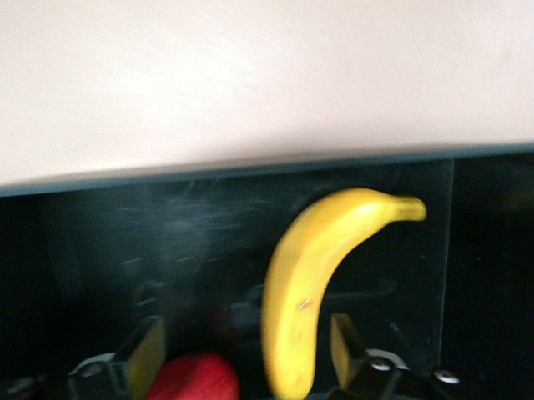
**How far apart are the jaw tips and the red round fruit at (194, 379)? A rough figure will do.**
The red round fruit at (194, 379) is 10 centimeters away.

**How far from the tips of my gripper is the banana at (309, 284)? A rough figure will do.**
The gap is 6 centimeters.

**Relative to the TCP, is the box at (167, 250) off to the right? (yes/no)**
No

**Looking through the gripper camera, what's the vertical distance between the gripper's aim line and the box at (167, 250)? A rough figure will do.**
It's 2 centimeters up.

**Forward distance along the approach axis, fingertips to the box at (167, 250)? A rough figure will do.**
That'd be 8 centimeters.

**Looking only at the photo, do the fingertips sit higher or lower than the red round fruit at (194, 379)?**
The fingertips are higher in the photo.

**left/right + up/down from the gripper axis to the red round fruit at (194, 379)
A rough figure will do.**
To line the gripper up with the red round fruit at (194, 379) in its own frame, it should move 4 centimeters left and 7 centimeters down.

